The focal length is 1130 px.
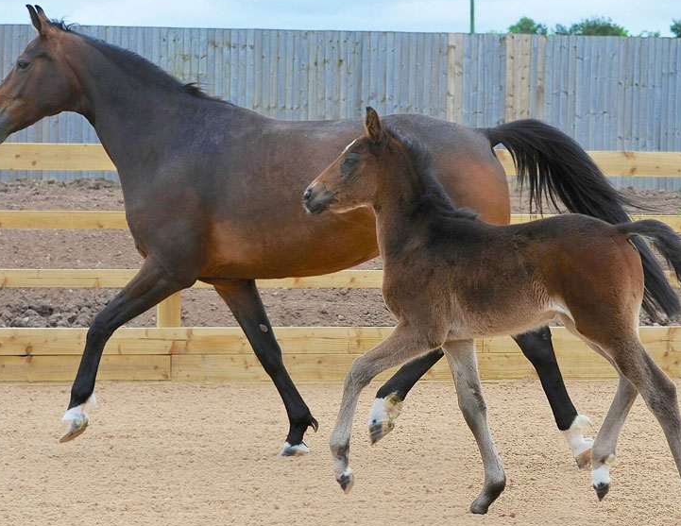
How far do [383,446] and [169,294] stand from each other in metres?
1.43

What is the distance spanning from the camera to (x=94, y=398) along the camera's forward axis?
5912mm

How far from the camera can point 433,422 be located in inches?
267

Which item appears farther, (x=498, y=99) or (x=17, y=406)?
(x=498, y=99)

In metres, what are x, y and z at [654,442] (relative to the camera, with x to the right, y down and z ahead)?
(1.71, 0.98, 6.15)

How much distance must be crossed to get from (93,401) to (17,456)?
0.47 meters

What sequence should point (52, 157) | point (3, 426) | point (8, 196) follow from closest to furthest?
1. point (3, 426)
2. point (52, 157)
3. point (8, 196)

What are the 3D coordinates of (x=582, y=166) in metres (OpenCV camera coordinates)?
(1.31, -0.52, 6.10)

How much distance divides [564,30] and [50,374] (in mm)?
22915

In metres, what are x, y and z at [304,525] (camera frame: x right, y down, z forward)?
(-0.15, 1.07, 4.61)

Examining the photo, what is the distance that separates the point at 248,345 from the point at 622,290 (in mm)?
4036

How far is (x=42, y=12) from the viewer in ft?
21.5

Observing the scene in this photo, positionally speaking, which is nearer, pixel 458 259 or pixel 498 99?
pixel 458 259

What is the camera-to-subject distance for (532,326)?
4.60m

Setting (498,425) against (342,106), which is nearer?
(498,425)

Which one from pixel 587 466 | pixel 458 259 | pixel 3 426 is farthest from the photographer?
pixel 3 426

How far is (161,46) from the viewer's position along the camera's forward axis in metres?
14.0

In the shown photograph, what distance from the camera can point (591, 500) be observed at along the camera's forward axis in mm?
5006

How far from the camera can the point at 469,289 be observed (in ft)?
15.1

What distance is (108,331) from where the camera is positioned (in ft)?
19.6

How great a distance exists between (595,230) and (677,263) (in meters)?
0.49

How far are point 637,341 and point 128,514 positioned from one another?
2.21 meters

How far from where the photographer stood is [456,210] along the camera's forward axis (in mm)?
4889
